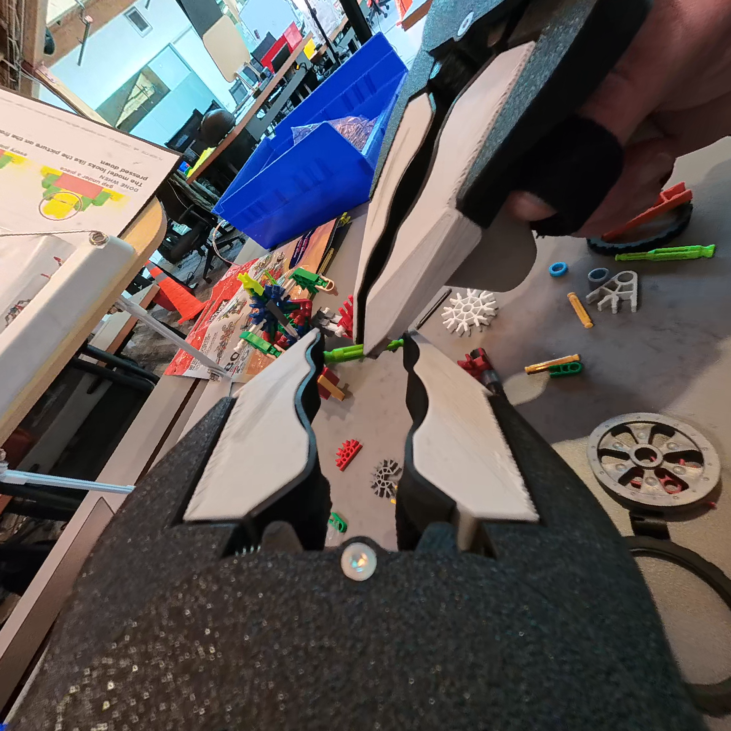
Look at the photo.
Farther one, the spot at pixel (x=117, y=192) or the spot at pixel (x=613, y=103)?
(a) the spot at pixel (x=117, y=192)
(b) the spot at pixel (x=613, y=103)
a

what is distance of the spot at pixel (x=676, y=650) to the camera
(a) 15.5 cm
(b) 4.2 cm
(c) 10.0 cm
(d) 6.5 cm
c

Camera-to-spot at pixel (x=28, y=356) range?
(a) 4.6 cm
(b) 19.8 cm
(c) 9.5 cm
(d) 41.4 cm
b

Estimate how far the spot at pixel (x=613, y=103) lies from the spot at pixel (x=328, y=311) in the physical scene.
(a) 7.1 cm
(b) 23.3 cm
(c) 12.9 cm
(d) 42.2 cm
b

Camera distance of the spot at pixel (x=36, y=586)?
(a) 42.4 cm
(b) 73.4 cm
a

